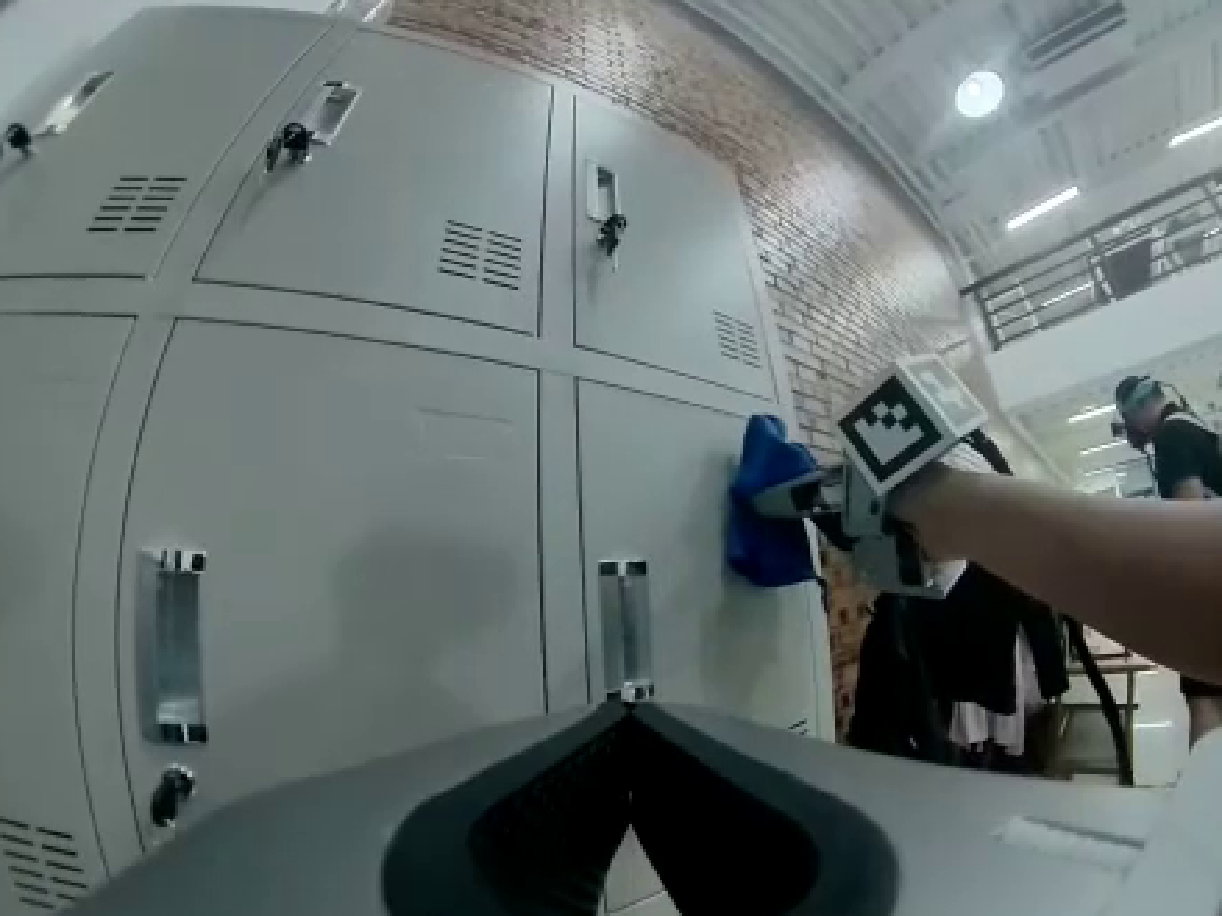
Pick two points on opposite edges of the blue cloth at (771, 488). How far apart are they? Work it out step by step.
True span ≈ 15.4 cm
Edges: (771, 416), (771, 586)
Span in the image = 586 - 416 = 170 px
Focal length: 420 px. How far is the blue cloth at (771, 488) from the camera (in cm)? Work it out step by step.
Distance from the camera = focal length × true span / span in the image = 420 × 15.4 / 170 = 38.0 cm
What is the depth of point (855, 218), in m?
2.318
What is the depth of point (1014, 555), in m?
0.206
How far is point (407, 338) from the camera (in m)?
0.264
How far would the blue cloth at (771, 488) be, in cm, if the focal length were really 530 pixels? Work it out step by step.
Distance from the camera = focal length × true span / span in the image = 530 × 15.4 / 170 = 48.0 cm
